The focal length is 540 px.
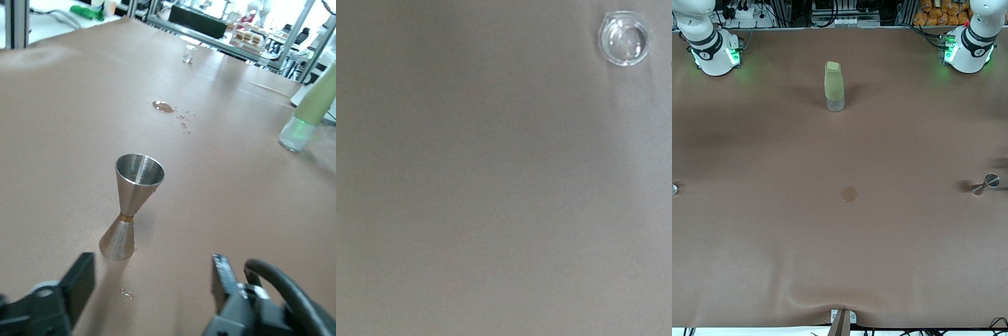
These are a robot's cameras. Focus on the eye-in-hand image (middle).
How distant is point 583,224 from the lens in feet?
1.89

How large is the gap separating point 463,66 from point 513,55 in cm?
5.5

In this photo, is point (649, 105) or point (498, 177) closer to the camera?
point (649, 105)

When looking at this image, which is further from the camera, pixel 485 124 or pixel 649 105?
pixel 485 124

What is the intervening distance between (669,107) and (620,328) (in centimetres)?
24.9

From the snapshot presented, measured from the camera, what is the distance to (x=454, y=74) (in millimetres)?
589

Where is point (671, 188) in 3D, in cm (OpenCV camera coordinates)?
(17.6, 2.2, 54.6)

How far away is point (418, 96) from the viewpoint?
1.979 feet

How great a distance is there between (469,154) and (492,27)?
13.8 cm

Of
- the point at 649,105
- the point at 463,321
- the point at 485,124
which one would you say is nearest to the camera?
the point at 649,105

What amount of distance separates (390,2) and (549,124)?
214 mm

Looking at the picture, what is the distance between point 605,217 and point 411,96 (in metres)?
0.25

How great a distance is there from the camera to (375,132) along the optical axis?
622 millimetres

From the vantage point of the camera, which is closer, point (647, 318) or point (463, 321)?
point (647, 318)

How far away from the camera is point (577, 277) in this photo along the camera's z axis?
586 millimetres

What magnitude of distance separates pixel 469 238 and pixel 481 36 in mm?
220

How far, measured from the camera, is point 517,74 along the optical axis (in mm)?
571

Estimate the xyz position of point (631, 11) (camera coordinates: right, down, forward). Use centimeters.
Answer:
(12.9, -16.0, 53.1)

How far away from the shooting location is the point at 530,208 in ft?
1.93

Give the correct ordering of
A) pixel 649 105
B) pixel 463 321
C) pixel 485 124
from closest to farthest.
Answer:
pixel 649 105
pixel 485 124
pixel 463 321

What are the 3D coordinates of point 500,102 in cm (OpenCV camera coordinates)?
(-0.3, -6.9, 58.1)

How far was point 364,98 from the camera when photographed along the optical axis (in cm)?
62.0

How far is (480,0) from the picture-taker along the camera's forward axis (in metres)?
0.57
